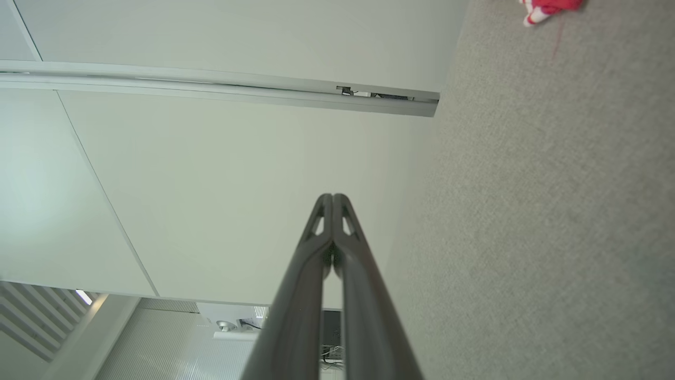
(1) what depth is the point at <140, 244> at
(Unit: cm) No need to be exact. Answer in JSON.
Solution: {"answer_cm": 96}
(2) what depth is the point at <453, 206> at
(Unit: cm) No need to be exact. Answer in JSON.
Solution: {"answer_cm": 27}
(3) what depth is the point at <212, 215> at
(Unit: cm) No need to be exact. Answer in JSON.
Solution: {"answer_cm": 88}
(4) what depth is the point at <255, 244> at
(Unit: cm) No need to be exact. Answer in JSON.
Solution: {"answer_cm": 96}
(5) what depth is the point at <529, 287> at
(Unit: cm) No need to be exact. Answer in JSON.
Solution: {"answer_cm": 17}
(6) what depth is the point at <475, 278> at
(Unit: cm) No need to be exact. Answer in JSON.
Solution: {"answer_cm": 23}
